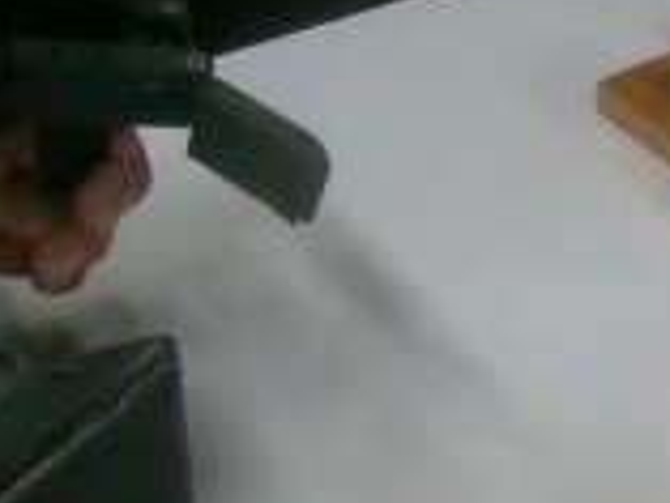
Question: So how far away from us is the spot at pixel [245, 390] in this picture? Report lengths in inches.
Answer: ~12.4 in

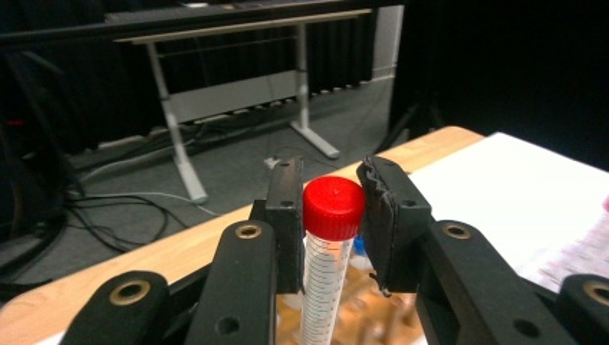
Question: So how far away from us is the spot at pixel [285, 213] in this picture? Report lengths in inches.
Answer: ~3.0 in

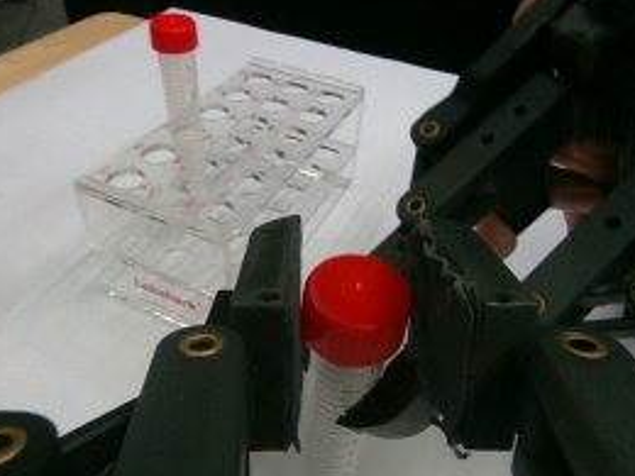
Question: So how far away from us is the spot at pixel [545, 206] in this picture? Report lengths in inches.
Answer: ~6.3 in

